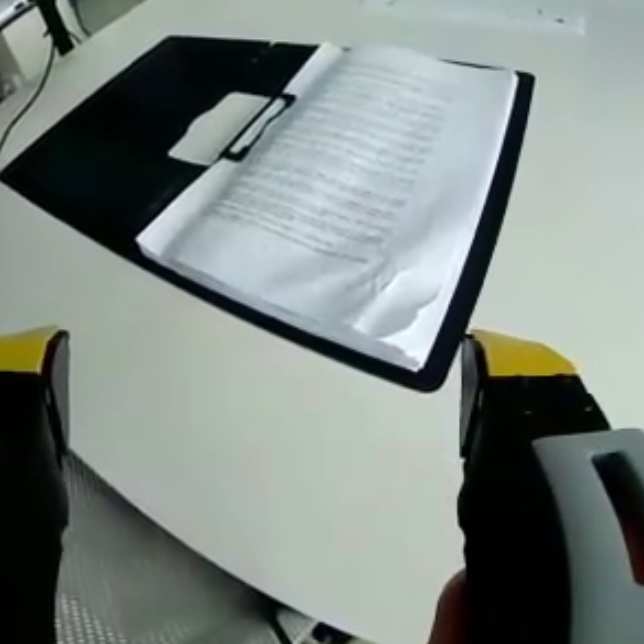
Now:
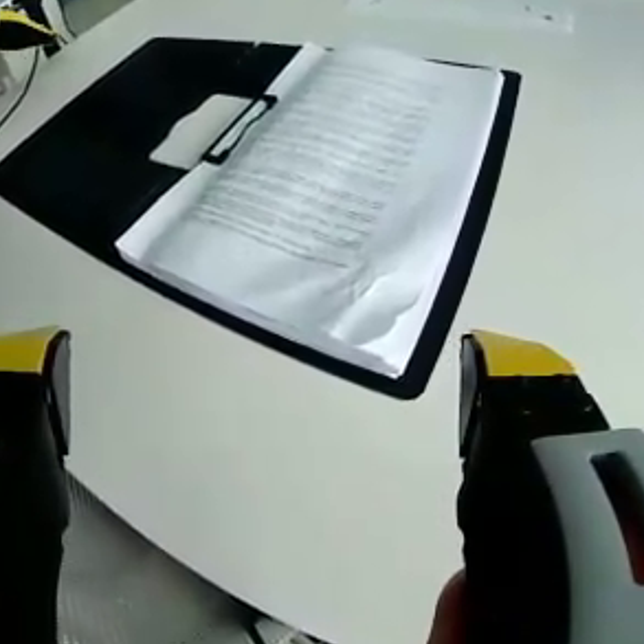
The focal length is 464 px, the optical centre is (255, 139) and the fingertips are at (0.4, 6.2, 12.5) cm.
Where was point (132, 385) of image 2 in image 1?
[151, 379]
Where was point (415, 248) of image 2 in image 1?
[433, 244]
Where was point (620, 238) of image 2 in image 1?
[631, 237]
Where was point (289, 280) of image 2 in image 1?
[311, 274]
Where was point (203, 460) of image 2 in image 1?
[221, 452]
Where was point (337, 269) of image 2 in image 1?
[358, 264]
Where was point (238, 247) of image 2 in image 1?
[259, 242]
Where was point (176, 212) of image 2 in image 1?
[197, 207]
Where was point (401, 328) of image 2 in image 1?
[421, 322]
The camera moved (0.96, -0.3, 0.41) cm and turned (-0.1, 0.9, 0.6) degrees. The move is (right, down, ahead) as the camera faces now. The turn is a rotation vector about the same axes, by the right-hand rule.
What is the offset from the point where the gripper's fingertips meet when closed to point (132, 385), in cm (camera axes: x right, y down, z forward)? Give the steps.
Match in image 1: (151, 379)
Lens distortion: too large to triangulate
Estimated depth ≈ 24.3 cm
Right of the camera ≈ -7.4 cm
Down from the camera ≈ 14.8 cm
Offset = (right, down, depth) - fingertips = (-7.4, 14.8, 24.3) - (0.4, 6.2, 12.5) = (-7.8, 8.6, 11.8) cm
Is that point where the fingertips would close? no
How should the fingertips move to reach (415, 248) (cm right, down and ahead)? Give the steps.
Match in image 1: (433, 244)
Lens distortion: too large to triangulate
Estimated depth ≈ 26.1 cm
Right of the camera ≈ 9.6 cm
Down from the camera ≈ 6.5 cm
Offset = (right, down, depth) - fingertips = (9.6, 6.5, 26.1) - (0.4, 6.2, 12.5) = (9.2, 0.3, 13.6) cm
Is that point where the fingertips would close? no
